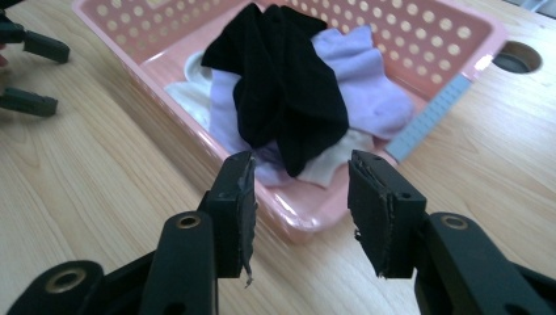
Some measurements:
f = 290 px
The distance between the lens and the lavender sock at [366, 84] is 27.2 cm.
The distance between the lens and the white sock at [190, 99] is 27.0 cm.
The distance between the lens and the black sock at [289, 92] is 20.8 cm.
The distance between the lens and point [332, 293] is 19.7 cm.
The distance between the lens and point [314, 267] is 20.7 cm.
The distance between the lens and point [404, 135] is 15.8 cm.
